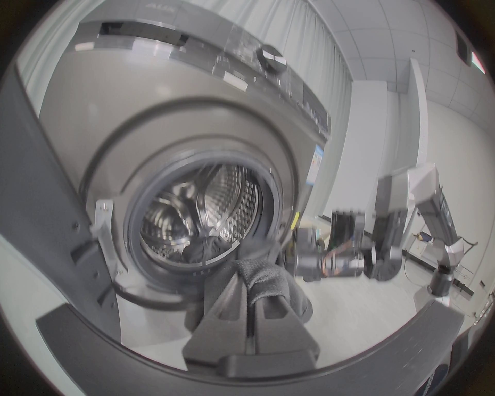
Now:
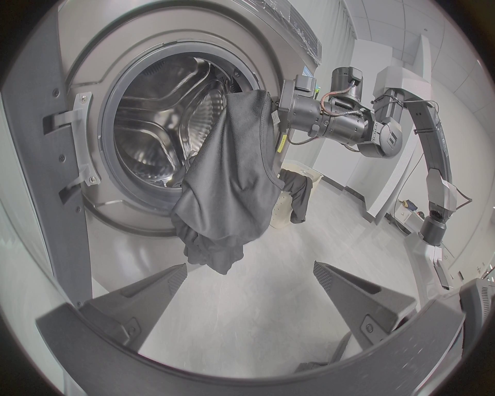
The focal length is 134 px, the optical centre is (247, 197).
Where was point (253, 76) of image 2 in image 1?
[268, 172]
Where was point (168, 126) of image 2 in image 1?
[186, 195]
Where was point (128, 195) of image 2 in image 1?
[153, 284]
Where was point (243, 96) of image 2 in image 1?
moved
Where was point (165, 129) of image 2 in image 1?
[182, 198]
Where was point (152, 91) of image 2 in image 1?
hidden
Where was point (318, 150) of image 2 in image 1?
[326, 195]
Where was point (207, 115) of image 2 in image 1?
[222, 184]
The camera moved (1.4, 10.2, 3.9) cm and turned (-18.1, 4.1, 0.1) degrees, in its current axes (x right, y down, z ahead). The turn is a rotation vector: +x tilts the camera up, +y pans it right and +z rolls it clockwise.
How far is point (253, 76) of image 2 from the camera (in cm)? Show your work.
Same point in image 1: (268, 172)
Lens distortion: too large to triangulate
Estimated depth ≈ 20.5 cm
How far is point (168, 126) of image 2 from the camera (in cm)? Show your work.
Same point in image 1: (186, 195)
Lens distortion: too large to triangulate
Estimated depth ≈ 39.5 cm
